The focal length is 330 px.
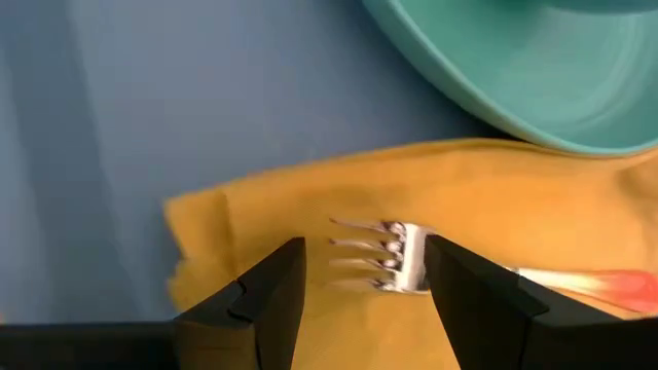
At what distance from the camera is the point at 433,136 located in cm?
14.2

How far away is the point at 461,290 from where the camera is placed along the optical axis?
0.082m

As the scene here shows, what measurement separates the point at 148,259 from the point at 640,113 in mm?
217

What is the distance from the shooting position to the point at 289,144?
0.119 m

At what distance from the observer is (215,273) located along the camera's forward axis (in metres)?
0.098

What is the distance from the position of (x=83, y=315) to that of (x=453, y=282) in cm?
10.2

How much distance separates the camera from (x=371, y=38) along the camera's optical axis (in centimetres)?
13.4

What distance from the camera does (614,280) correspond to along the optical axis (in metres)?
0.156

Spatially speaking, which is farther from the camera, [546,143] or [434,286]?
[546,143]

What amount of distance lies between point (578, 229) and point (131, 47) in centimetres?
19.5

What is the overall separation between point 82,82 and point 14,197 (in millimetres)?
37

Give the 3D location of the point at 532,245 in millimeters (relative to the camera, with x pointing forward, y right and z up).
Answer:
(144, 87, -25)

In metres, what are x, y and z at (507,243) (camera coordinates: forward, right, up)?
(0.139, 0.074, -0.023)

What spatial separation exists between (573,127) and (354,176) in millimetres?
113

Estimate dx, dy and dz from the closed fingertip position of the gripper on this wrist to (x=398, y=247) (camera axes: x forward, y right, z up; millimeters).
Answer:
(7, 13, -2)

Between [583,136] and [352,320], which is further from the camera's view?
[583,136]

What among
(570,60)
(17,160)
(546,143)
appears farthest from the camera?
(570,60)

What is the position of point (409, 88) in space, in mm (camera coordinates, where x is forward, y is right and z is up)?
(139, 33, 42)

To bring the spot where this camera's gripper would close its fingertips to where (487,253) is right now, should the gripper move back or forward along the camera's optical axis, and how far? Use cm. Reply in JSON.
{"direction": "forward", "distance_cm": 2.7}

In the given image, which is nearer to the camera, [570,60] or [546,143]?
[546,143]

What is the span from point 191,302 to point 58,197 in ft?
0.155

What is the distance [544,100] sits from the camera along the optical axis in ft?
0.505

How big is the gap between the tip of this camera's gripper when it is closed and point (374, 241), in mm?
7

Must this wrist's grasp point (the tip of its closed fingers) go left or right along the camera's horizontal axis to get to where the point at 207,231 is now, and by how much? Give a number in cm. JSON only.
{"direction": "left", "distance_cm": 4.7}

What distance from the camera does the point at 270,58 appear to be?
11.9 centimetres

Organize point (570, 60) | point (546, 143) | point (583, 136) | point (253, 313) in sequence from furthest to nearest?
point (570, 60) > point (583, 136) > point (546, 143) > point (253, 313)

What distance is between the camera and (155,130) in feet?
0.339
